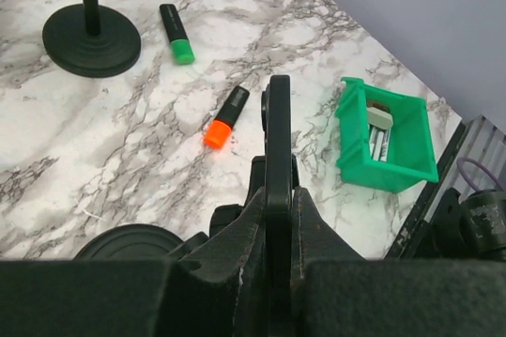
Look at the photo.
would the green bin at (356, 168) be more than 0.06 m across
Options: No | Yes
Yes
What's the spatial distance between the green bin at (356, 168) and the black clamp stand at (90, 40)?
Options: 0.378 m | 0.173 m | 0.079 m | 0.827 m
0.378 m
Along the viewing direction, how far away is the black clamp stand at (90, 40)?
Options: 1.989 m | 0.220 m | 0.458 m | 0.955 m
0.458 m
what is distance of the green bin at (356, 168) to the camera
Options: 0.499 m | 0.312 m
0.499 m
